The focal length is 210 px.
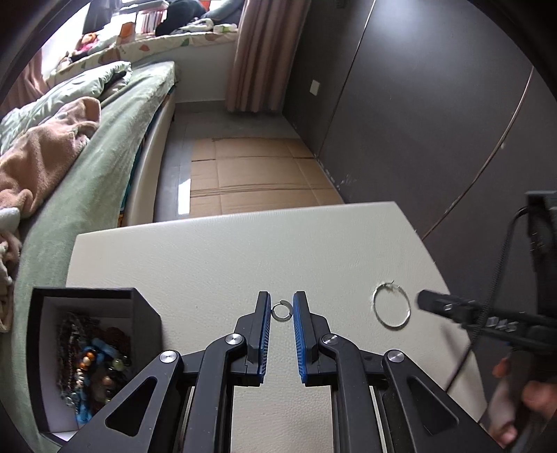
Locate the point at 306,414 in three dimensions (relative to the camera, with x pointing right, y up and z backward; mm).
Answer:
(21, -133, -126)

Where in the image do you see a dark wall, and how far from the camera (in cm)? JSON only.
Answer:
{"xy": [418, 122], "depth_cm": 50.5}

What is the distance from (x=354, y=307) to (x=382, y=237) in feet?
0.35

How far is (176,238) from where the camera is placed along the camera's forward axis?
7.65 inches

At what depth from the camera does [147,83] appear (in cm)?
52.6

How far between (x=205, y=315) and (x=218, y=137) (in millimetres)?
1218

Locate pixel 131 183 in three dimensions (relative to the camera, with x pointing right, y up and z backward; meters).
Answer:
(-0.382, 0.151, -0.439)

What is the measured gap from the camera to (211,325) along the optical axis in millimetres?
156

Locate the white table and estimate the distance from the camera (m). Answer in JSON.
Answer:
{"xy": [209, 258], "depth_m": 0.190}

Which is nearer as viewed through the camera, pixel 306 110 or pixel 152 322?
pixel 152 322

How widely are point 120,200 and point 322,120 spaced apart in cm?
105.7

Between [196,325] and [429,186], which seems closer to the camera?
[196,325]

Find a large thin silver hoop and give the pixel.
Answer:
[391, 306]

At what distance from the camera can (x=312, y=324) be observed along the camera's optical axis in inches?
3.47

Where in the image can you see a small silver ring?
(281, 311)

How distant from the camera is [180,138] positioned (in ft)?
3.50

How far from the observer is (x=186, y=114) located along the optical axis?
1.26 m

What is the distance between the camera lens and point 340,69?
0.77 meters

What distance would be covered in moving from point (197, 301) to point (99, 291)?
0.08 metres

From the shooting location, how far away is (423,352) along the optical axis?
0.17 metres

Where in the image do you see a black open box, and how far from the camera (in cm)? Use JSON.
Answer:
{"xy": [146, 314], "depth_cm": 11.5}

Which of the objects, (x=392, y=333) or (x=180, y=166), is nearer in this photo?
(x=392, y=333)
